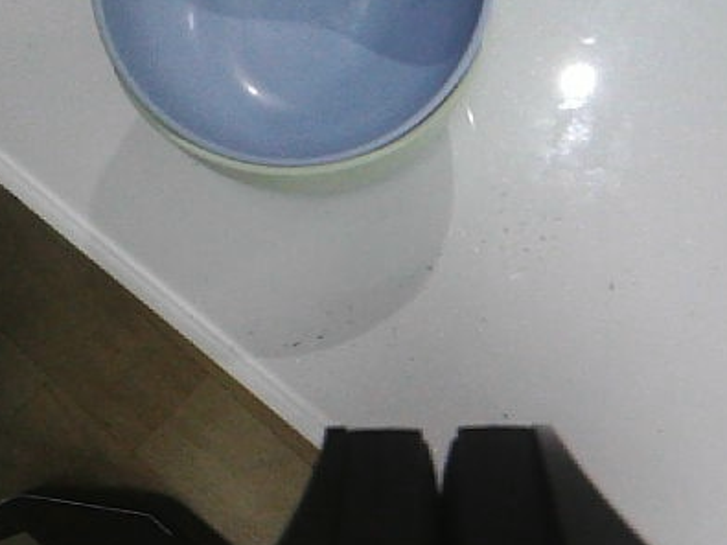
Using depth, how far is the surface at (433, 229) from the surface at (137, 155)? Use a full sentence.
Answer: The straight-line distance between the surface at (433, 229) and the surface at (137, 155) is 123 mm.
Which is the far one, the surface at (32, 385) or the surface at (311, 122)? Use a full sentence.
Answer: In this photo, of the surface at (32, 385) and the surface at (311, 122), the more distant one is the surface at (32, 385).
What's the z-distance of the surface at (324, 85) from the camera? Use a full sentence.
Answer: The range from the camera to the surface at (324, 85) is 354 mm.
Need depth of the surface at (137, 155) from the camera. Use a full sentence.
Answer: Along the camera's viewing axis, the surface at (137, 155) is 372 mm out.
Need depth of the surface at (15, 133) from the camera. Use a full sentence.
Answer: The distance from the camera to the surface at (15, 133) is 378 mm.
